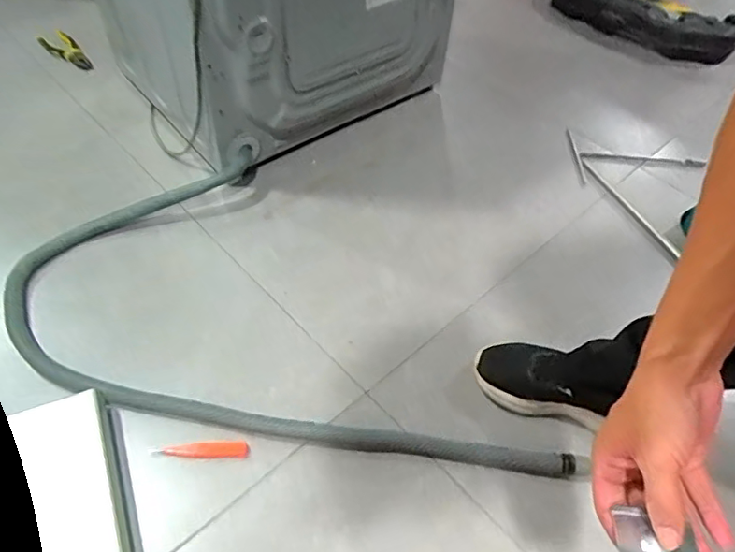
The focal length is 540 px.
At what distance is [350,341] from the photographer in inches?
33.60

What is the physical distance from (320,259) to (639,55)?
1.029 meters

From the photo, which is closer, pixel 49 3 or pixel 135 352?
pixel 135 352

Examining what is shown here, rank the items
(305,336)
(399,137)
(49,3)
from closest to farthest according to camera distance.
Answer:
1. (305,336)
2. (399,137)
3. (49,3)

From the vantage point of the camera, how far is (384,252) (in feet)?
3.176

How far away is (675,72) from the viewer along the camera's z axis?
1.348 m

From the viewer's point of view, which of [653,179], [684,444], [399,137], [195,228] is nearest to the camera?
[684,444]

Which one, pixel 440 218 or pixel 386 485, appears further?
pixel 440 218

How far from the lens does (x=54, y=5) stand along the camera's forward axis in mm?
1367

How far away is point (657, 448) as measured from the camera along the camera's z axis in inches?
13.25

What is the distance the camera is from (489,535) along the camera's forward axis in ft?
2.218

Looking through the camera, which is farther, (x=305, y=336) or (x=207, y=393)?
(x=305, y=336)

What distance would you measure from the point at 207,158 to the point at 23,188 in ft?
1.097

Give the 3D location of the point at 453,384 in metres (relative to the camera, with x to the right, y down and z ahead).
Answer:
(0.128, 0.161, 0.804)

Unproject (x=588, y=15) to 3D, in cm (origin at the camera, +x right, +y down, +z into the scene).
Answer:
(56.7, -66.7, 139.1)

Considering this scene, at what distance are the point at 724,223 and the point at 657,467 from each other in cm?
15.3

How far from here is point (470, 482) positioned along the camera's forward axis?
2.332 ft

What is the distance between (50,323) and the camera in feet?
2.659

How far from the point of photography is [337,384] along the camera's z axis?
0.796 m

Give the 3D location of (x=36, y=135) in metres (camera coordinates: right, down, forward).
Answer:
(-0.635, -0.270, 1.041)

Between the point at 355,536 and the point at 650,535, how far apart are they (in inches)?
15.90

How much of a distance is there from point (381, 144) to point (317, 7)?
36.0 cm

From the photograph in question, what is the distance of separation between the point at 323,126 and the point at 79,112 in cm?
50.4
